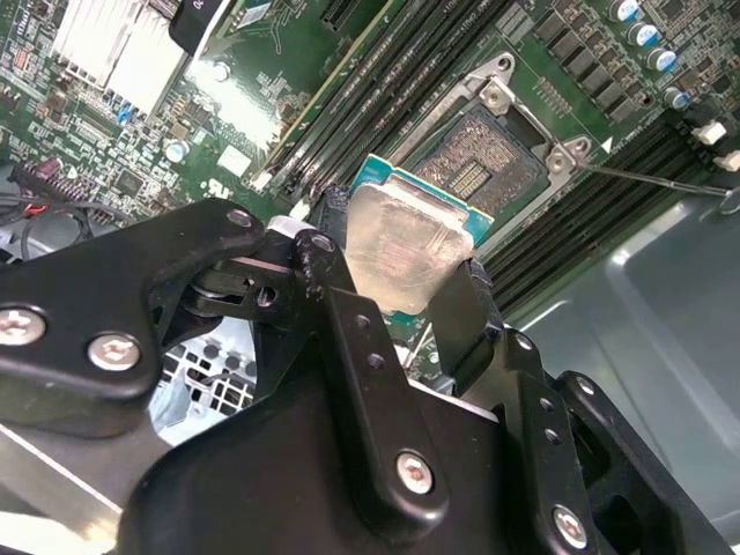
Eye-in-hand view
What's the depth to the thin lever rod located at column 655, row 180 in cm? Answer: 22.3
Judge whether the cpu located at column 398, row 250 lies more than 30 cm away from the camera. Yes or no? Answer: no
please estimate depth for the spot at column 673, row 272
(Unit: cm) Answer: 22.1
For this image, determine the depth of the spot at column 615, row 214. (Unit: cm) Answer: 23.7
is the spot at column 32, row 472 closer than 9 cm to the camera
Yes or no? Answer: yes
